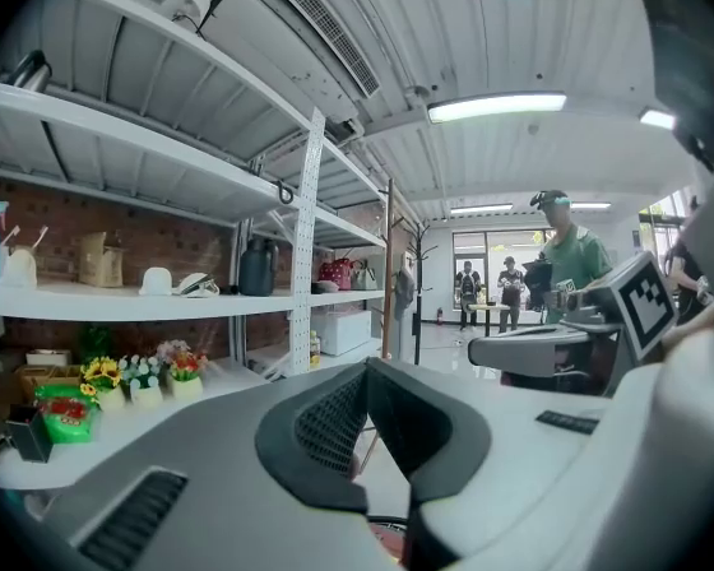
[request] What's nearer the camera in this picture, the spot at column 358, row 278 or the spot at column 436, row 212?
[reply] the spot at column 358, row 278
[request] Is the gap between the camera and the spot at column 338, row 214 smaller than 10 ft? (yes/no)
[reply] yes
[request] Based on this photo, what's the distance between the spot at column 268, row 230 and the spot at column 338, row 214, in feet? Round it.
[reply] about 3 ft
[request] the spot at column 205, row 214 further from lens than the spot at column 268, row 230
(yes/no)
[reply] no
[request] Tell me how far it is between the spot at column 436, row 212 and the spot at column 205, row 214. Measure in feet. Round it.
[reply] about 16 ft
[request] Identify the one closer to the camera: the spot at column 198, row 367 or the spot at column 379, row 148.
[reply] the spot at column 198, row 367
